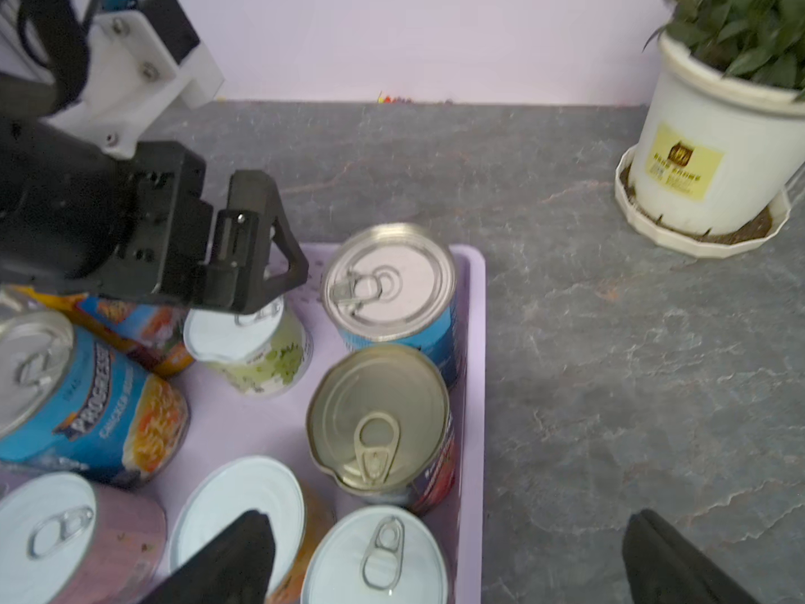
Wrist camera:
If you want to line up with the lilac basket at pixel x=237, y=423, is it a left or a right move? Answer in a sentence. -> In this image, the lilac basket at pixel x=237, y=423 sits on the gripper's left.
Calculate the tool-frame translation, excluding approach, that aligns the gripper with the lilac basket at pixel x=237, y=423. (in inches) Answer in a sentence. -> To center the lilac basket at pixel x=237, y=423 on the tool axis, the gripper moves 7in left and 5in down.
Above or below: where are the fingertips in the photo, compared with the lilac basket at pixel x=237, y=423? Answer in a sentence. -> In the photo, the fingertips are below the lilac basket at pixel x=237, y=423.
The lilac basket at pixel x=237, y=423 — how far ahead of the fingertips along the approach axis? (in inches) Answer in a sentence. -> Only counting the approach direction, the lilac basket at pixel x=237, y=423 is forward of the fingertip plane by 7in.
